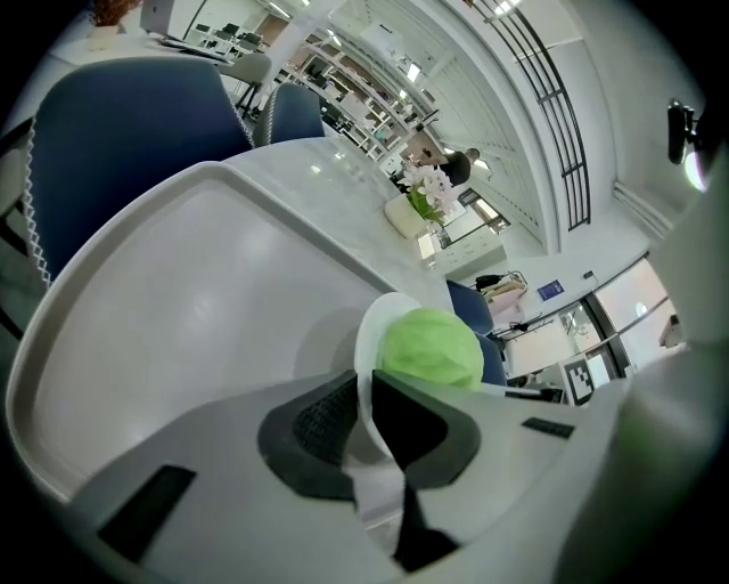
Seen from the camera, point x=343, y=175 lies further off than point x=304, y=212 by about 7.0 inches.
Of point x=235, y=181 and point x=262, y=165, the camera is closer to point x=235, y=181.
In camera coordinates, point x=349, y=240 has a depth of 11.3 inches.
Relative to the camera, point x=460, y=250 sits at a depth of 150.9 inches.
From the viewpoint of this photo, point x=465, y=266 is 140.4 inches away.
